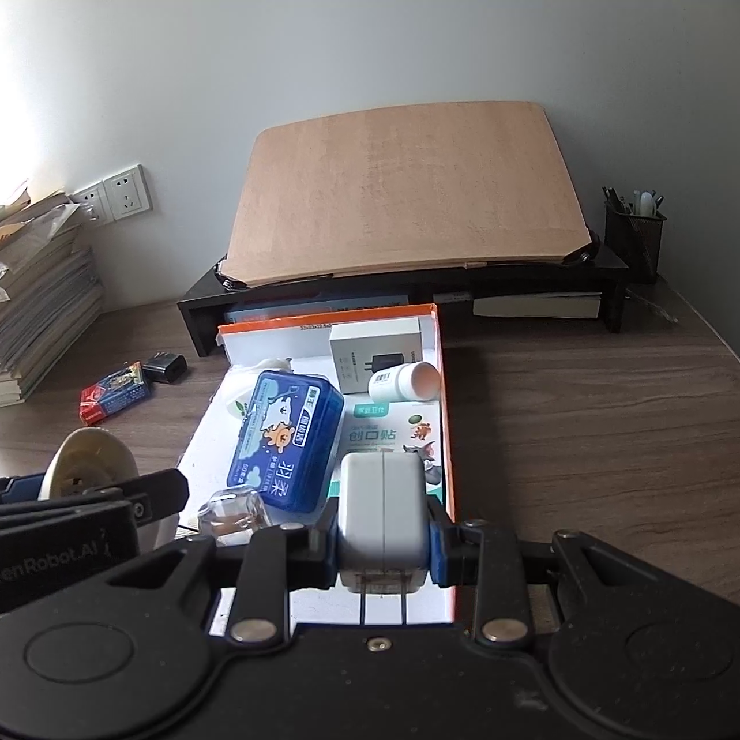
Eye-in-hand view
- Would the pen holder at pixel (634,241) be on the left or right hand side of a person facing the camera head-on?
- left
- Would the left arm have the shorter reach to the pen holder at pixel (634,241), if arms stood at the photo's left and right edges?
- no
